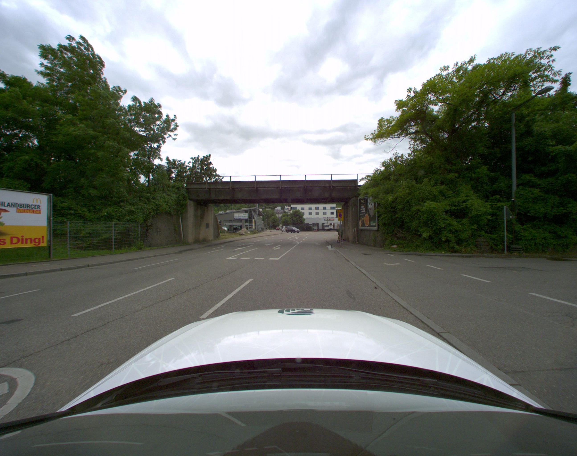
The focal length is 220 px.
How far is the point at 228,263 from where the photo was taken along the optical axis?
1010 cm

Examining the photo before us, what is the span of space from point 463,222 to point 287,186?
13.8 meters

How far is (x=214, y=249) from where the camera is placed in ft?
58.4

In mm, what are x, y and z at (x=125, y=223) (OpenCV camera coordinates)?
(-11983, -348, 16221)

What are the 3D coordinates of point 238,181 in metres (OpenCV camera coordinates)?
(-5.00, -4.65, 21.90)

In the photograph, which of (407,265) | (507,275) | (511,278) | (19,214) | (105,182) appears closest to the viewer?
(511,278)

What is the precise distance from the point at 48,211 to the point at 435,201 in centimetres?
2146

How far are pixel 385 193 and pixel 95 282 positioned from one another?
15880 mm

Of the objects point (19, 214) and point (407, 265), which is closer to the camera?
point (407, 265)

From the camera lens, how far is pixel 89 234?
15.0 m

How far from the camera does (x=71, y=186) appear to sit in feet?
54.7

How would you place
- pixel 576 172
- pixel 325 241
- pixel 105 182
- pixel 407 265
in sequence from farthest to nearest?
pixel 325 241
pixel 105 182
pixel 576 172
pixel 407 265

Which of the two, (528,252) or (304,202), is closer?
(528,252)

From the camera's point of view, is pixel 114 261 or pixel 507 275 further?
pixel 114 261

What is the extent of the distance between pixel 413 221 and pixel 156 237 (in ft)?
63.6

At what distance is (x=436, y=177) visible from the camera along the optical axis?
13.8 meters

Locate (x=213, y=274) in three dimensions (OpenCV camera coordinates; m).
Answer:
(-2.58, 1.58, 7.50)

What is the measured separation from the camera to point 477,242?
38.1ft

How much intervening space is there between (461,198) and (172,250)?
66.3 ft

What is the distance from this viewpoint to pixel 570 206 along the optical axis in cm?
1103

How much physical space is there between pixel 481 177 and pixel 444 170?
203cm

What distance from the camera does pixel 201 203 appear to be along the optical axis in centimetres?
2545

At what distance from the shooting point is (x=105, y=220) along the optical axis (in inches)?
630
